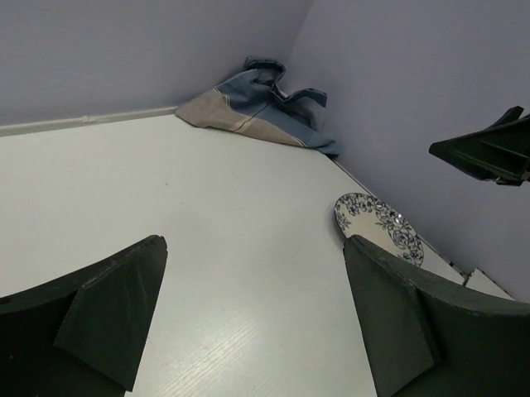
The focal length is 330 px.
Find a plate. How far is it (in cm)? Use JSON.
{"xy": [363, 215], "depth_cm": 73.4}
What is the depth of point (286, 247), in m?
0.582
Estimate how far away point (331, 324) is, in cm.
50.8
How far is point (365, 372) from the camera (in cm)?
47.4
